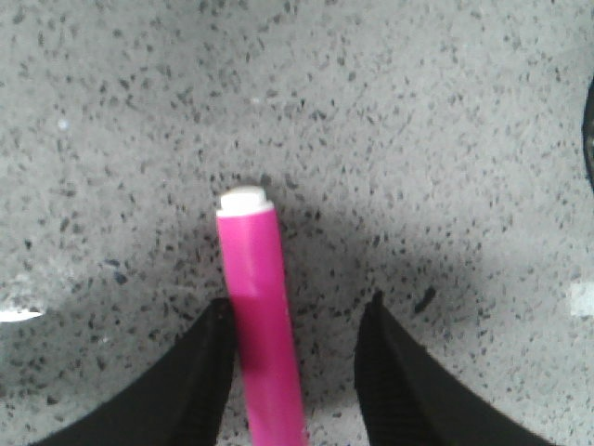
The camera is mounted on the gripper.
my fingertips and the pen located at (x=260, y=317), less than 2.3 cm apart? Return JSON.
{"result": true}
